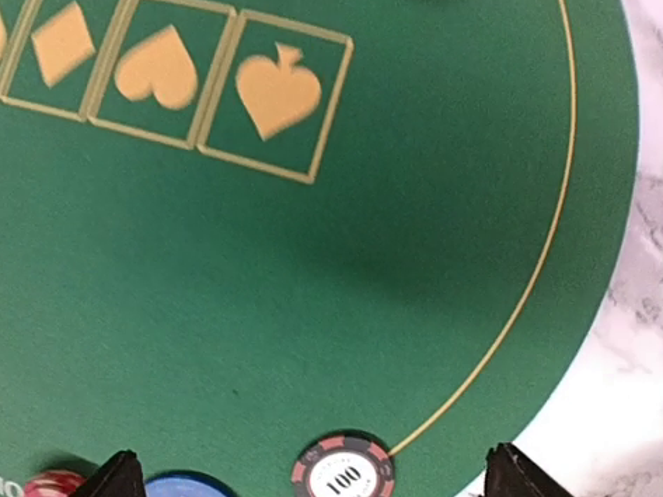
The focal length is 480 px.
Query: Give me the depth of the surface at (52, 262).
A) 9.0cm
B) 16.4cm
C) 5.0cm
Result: B)
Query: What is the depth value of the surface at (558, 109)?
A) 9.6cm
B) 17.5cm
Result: B)
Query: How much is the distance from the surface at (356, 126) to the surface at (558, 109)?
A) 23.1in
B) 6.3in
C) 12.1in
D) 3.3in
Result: D)
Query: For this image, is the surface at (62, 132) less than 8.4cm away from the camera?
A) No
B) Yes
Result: A)
